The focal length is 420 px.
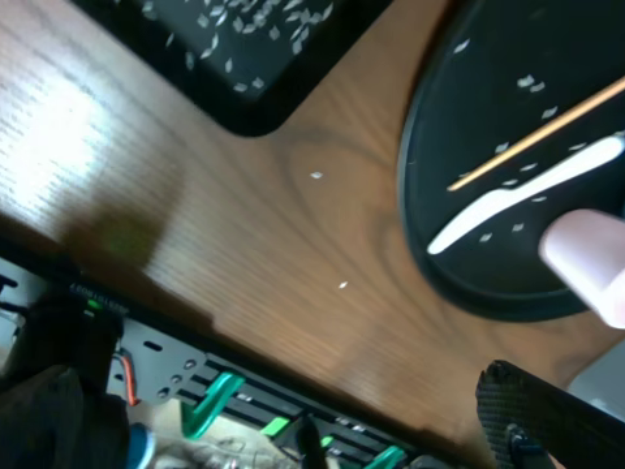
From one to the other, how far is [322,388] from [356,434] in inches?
2.81

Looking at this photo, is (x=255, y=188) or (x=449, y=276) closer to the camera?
(x=255, y=188)

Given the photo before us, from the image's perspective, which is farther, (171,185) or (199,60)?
(171,185)

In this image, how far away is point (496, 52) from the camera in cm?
29.9

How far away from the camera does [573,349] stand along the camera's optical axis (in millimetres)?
507

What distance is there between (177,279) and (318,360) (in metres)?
0.163

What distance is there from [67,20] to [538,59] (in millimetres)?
308

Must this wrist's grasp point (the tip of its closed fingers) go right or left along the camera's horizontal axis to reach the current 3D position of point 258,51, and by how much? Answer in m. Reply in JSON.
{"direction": "left", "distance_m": 0.025}

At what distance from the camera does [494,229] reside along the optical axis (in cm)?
37.7

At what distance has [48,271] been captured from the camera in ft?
0.899

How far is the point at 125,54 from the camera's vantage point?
0.240 meters

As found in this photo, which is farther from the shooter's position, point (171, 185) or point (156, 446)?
point (156, 446)

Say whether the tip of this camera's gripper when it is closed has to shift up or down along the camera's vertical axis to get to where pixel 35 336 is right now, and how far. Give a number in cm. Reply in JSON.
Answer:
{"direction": "down", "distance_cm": 3.3}

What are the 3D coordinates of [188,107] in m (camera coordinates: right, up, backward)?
(-0.080, 0.081, -0.264)

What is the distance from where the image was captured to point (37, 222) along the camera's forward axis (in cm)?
27.3

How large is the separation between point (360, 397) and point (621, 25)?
39.0 cm

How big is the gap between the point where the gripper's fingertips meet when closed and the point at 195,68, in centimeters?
21.6

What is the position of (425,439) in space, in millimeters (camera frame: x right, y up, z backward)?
(137, -251, -526)

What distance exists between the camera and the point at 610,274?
0.328m

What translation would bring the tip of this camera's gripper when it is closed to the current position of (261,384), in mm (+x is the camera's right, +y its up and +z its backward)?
(-38, -102, -283)

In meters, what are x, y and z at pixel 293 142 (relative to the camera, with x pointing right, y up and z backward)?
(-0.014, 0.064, -0.295)

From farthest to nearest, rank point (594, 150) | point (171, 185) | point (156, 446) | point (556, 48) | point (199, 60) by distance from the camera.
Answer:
1. point (156, 446)
2. point (594, 150)
3. point (556, 48)
4. point (171, 185)
5. point (199, 60)

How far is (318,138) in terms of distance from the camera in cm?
29.9

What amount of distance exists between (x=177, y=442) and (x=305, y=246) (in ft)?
0.775

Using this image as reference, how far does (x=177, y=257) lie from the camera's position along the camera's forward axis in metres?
0.315

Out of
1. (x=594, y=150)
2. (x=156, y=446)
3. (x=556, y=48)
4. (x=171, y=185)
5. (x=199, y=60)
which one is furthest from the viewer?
(x=156, y=446)

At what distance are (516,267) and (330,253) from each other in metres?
0.185
